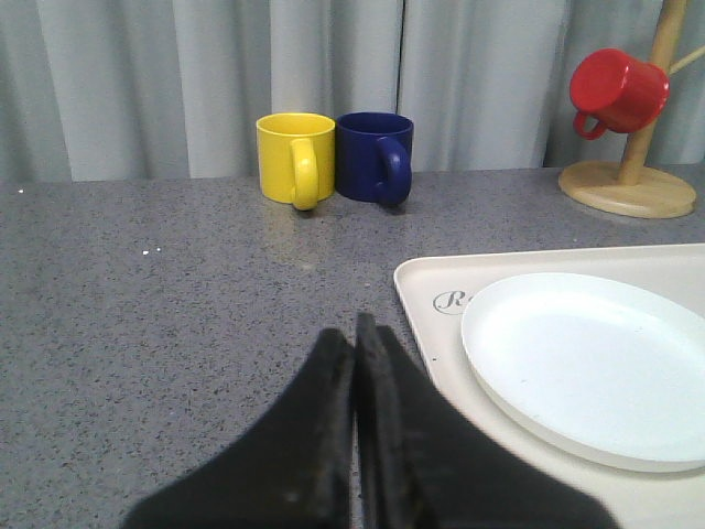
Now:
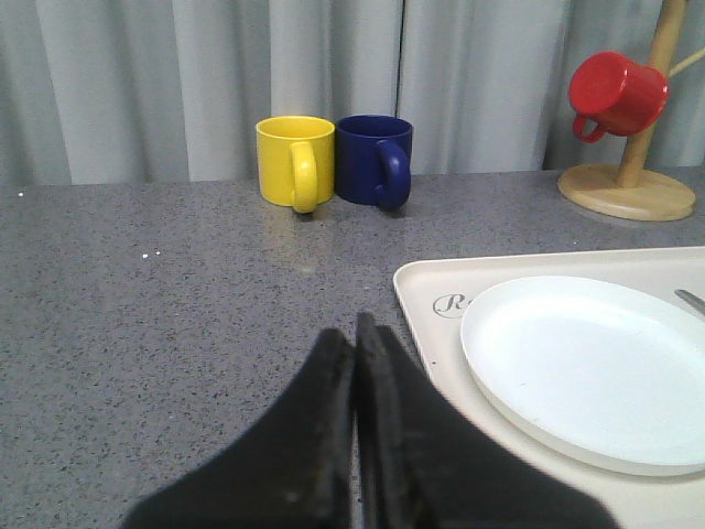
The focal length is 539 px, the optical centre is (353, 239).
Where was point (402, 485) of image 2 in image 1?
on the gripper
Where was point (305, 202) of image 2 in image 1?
[306, 199]
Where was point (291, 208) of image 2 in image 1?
[291, 205]
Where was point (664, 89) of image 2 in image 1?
[665, 87]
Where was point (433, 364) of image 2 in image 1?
[433, 360]
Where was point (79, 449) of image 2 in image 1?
[80, 444]
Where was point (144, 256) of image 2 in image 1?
[145, 252]
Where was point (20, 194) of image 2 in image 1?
[20, 191]
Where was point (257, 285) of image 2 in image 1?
[257, 282]
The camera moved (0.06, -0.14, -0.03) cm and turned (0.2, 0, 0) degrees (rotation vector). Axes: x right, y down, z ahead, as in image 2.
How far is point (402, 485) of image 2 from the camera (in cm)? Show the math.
In image 1: it moves with the camera, so can't triangulate
Depth ≈ 7.0 cm
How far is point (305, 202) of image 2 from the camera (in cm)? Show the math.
In image 1: (306, 199)
Lens distortion: small
Corrected for the turn = (306, 199) rotated by (-0.2, 0, 0) degrees = (306, 201)
Parallax in x = 306 − 305 = 1 px, too small to triangulate
Depth ≈ 56.3 cm
